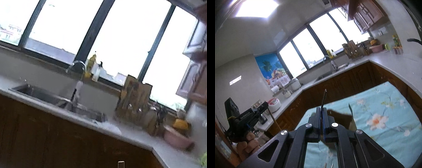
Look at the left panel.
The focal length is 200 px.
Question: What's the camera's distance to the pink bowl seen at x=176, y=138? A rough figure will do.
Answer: 1.6 m.

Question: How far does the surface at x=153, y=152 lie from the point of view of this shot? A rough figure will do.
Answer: 1.3 m.

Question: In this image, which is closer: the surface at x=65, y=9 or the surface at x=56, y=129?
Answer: The surface at x=56, y=129.

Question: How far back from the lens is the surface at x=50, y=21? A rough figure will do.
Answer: 1.9 m.

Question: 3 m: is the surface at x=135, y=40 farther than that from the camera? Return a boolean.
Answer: False

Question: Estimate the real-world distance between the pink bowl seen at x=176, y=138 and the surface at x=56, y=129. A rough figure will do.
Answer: 1.1 m.

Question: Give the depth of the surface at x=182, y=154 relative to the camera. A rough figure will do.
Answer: 1.5 m.

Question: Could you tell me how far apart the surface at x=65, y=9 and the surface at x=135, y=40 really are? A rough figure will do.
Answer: 0.8 m.

